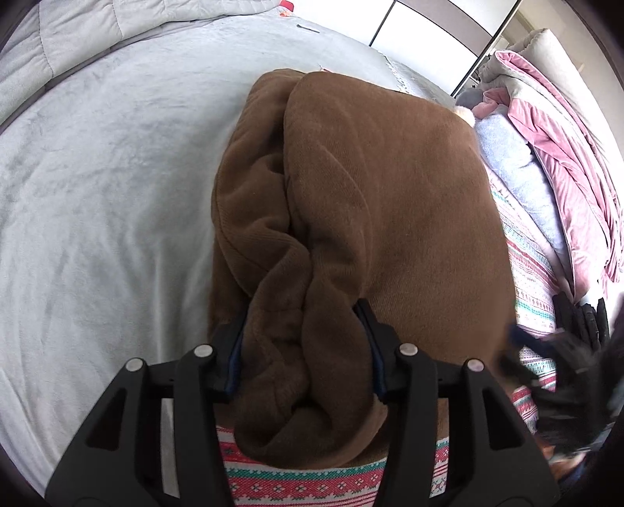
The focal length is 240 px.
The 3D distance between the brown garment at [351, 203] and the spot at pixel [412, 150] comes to 108 mm.
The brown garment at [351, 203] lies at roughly 116 mm from the camera.
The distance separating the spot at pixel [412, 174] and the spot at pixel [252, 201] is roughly 124 mm.
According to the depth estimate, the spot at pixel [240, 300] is 125 mm from the camera.
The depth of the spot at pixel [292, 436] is 65 mm.
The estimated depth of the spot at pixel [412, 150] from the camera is 174 mm.
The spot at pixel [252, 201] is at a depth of 125 mm.
